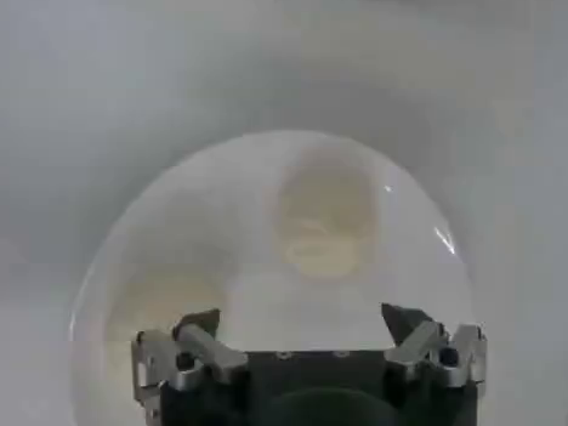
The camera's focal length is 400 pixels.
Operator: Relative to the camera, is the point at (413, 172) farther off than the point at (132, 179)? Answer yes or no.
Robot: Yes
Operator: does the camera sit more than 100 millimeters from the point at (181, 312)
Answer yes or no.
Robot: Yes
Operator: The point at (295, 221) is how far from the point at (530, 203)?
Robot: ~246 millimeters
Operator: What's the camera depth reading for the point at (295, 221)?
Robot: ~305 millimeters
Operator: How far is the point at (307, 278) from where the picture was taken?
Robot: ~311 millimeters
